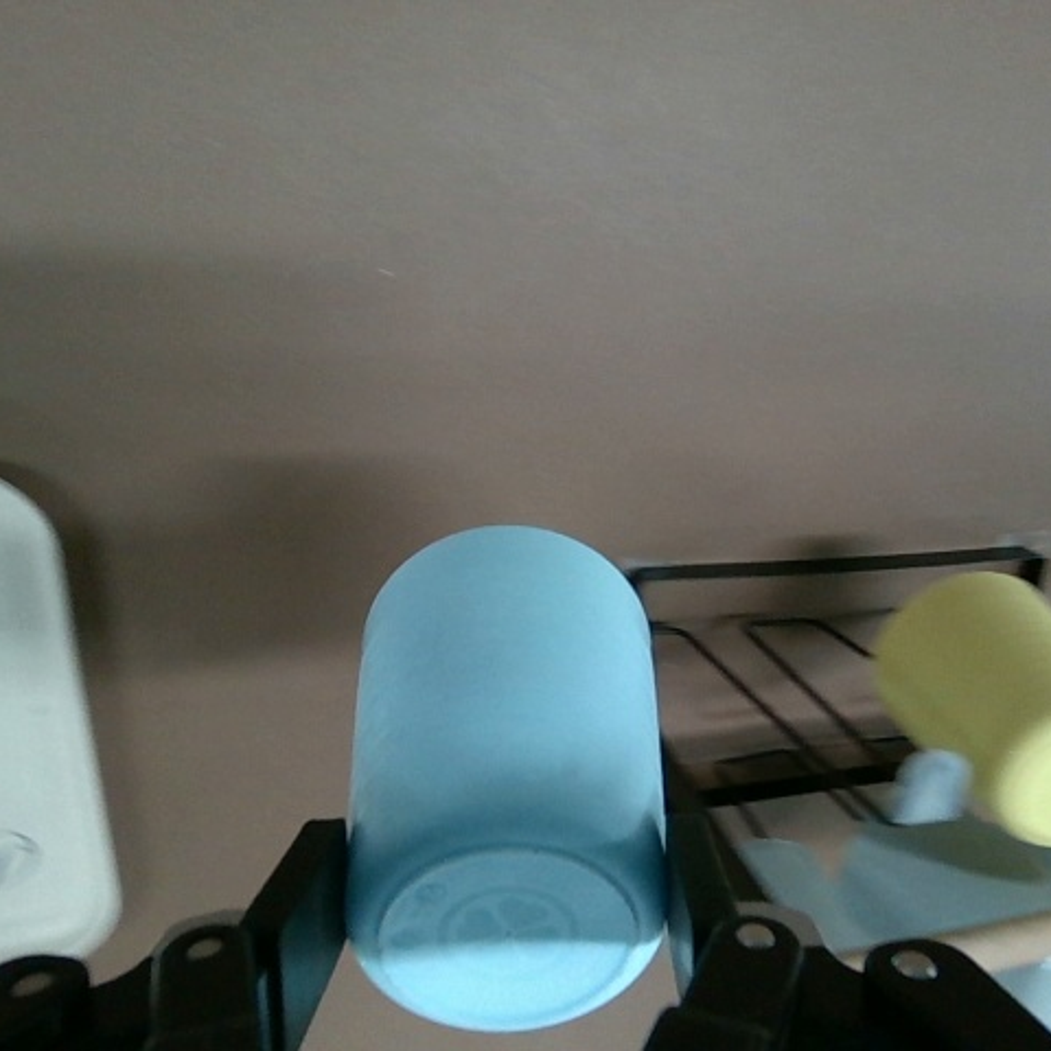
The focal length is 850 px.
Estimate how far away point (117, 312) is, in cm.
28.9
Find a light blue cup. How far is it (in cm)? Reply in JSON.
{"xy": [506, 815], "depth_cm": 13.1}
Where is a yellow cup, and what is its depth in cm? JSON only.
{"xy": [984, 677], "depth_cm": 29.1}
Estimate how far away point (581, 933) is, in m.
0.14
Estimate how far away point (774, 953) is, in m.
0.11
